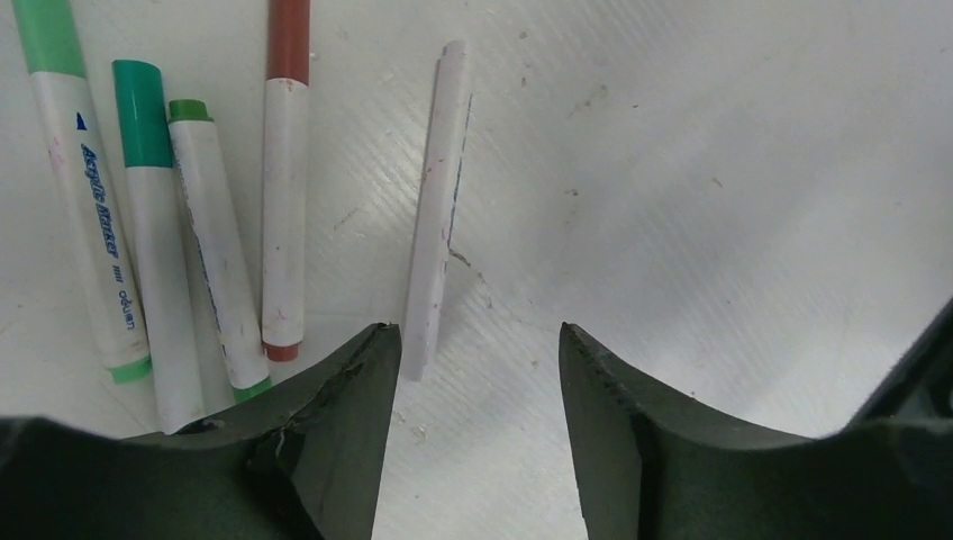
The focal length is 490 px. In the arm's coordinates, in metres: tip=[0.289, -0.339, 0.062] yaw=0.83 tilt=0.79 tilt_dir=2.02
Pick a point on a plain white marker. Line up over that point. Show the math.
Plain white marker: at (438, 204)
Spot straight below the gripper: (440, 306)
Error right in the picture ≈ 0.000 m
Error up in the picture ≈ 0.039 m
Picture right, in the arm's axes = (cos(yaw), sin(yaw)) = (cos(0.83), sin(0.83)) = (0.675, 0.738)
Picture up, in the arm's axes = (-sin(yaw), cos(yaw)) = (-0.738, 0.675)
Move = error right * picture right + error up * picture up = 0.000 * (0.675, 0.738) + 0.039 * (-0.738, 0.675) = (-0.029, 0.026) m
Target = tip + move = (0.289, -0.339) + (-0.029, 0.026) = (0.260, -0.313) m
Length of the move = sqrt((-0.029)^2 + 0.026^2) = 0.039 m
Lined up before moving (within 0.02 m)? 0.039 >= 0.02, so no
